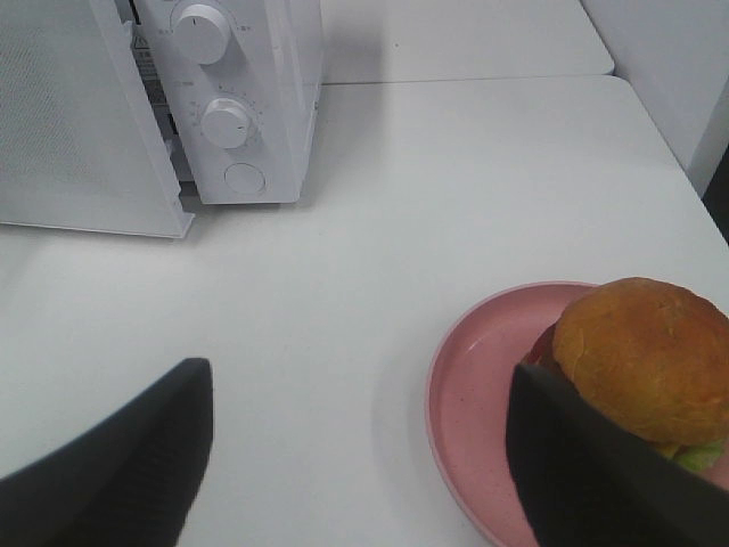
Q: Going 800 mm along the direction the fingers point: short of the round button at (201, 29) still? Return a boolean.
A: false
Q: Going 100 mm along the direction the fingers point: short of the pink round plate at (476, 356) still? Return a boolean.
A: true
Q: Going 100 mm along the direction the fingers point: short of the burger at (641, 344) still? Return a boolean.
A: true
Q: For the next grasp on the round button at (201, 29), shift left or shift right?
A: Left, no doubt.
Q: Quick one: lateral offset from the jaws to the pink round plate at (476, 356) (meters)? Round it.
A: 0.08 m right or so.
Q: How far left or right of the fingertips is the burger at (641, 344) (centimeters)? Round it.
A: 14 cm right.
